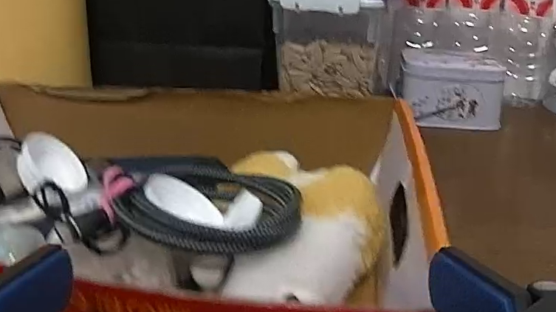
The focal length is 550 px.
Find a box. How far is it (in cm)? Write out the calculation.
Location: (331, 36)
Edge pixels: (275, 39), (390, 48)
Apparent size = √((390 − 275)² + (48 − 39)²) = 115 px
Actual size ≈ 11.4 cm
Depth = focal length × actual size ÷ apparent size = 550 × 11.4 ÷ 115 = 54.5 cm
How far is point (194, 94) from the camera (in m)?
0.394
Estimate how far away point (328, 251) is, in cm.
24.4
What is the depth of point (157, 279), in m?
0.228
